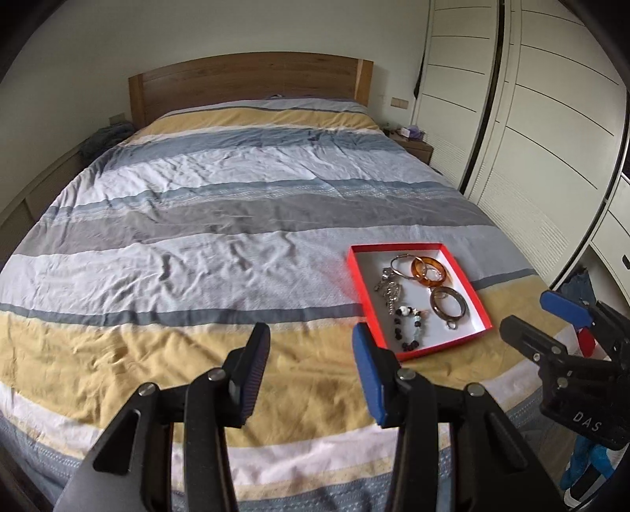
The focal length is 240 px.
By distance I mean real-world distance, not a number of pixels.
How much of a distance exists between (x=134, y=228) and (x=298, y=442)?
0.555 m

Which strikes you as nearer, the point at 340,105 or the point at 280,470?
the point at 280,470

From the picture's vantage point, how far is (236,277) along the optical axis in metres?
0.388

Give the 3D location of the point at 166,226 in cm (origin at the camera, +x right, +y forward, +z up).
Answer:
(-32.4, 46.7, 8.6)

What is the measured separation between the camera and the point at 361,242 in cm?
46.6

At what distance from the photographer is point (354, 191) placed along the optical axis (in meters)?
0.635

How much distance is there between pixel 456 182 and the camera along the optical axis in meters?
1.442

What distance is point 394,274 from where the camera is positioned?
0.413m

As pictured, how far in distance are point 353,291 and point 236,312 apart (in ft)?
0.609

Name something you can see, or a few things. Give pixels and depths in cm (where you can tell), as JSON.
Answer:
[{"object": "amber bangle", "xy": [428, 271]}, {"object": "dark beaded bracelet", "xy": [409, 329]}, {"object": "grey-brown bangle", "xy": [450, 302]}, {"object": "nightstand", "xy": [414, 143], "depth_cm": 156.9}, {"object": "shallow red box", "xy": [356, 284], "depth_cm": 38.6}, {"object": "bed", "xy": [221, 220], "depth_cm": 48.7}]

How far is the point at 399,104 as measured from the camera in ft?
5.433

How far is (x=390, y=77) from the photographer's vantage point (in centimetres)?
146.5

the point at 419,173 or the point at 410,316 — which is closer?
the point at 410,316

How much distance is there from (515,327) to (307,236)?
0.399 meters

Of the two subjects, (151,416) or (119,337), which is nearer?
(151,416)

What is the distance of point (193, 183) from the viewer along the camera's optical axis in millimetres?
623

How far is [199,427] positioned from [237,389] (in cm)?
2.2

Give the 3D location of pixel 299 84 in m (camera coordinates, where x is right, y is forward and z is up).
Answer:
(-0.087, 1.391, 1.302)
